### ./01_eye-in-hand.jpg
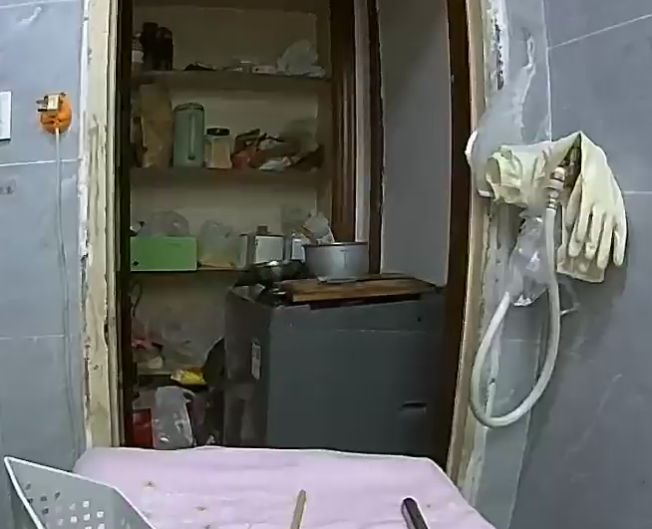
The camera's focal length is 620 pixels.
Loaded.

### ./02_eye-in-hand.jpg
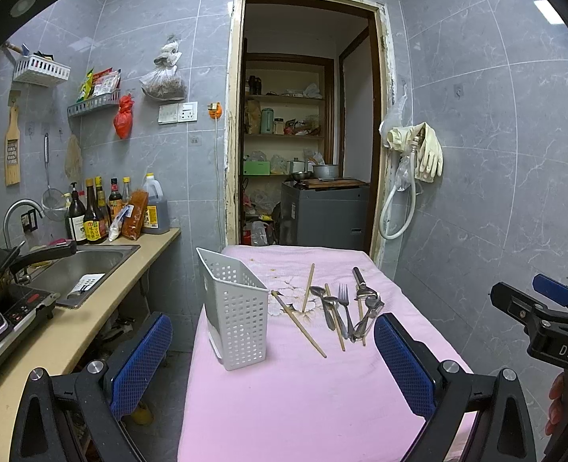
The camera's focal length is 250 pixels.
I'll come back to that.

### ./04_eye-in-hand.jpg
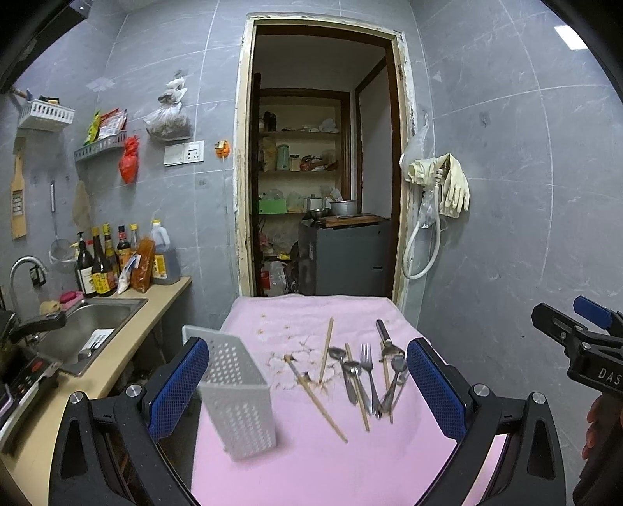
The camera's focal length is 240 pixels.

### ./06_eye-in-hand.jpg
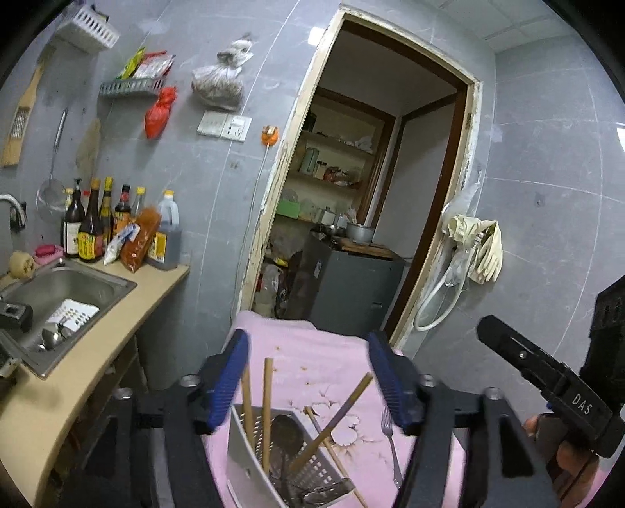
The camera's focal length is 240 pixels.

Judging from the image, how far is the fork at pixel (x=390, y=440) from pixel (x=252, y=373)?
The distance from the fork at pixel (x=390, y=440) to pixel (x=252, y=373) is 1.0 ft.

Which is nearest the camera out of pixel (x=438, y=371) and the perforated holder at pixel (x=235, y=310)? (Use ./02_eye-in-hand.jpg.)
For pixel (x=438, y=371) versus the perforated holder at pixel (x=235, y=310), closer to the camera is pixel (x=438, y=371).

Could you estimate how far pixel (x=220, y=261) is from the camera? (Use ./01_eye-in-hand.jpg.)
Along the camera's viewing axis, pixel (x=220, y=261) is 7.5 ft out.

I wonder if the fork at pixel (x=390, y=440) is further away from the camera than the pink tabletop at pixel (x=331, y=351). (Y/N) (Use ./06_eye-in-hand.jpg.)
N

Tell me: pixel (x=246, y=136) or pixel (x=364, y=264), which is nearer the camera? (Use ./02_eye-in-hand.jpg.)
Comparing pixel (x=246, y=136) and pixel (x=364, y=264), the smaller distance from the camera belongs to pixel (x=364, y=264).

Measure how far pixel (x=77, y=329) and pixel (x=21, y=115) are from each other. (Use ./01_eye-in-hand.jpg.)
distance from pixel (x=77, y=329) to pixel (x=21, y=115) is roughly 1.3 ft

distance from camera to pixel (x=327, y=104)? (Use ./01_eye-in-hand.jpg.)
Relative to the camera, pixel (x=327, y=104) sits at a depth of 8.0 ft.

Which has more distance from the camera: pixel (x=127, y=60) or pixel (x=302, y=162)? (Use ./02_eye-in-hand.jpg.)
Between pixel (x=302, y=162) and pixel (x=127, y=60), the greater distance from the camera belongs to pixel (x=302, y=162).

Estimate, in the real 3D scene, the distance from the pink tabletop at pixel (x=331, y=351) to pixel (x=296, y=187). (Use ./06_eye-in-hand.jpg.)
The segment joining the pink tabletop at pixel (x=331, y=351) and pixel (x=296, y=187) has a length of 5.8 ft.

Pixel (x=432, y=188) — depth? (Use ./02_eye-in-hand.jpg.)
Pixel (x=432, y=188) lies at roughly 3.0 ft from the camera.

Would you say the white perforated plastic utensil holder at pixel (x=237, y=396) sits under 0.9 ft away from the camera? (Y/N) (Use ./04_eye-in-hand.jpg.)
Y

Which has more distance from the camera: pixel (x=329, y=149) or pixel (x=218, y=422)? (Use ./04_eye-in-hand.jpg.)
Of pixel (x=218, y=422) and pixel (x=329, y=149), the one with the larger depth is pixel (x=329, y=149).

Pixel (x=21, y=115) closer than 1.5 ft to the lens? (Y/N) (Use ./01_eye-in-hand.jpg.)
N

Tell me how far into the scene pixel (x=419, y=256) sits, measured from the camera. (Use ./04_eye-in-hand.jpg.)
Measured from the camera, pixel (x=419, y=256) is 3.4 ft away.

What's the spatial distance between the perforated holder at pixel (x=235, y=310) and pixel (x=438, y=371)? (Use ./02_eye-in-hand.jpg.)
The perforated holder at pixel (x=235, y=310) and pixel (x=438, y=371) are 0.9 ft apart.

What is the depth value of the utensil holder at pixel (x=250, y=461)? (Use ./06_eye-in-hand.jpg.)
The utensil holder at pixel (x=250, y=461) is at a depth of 0.5 ft.

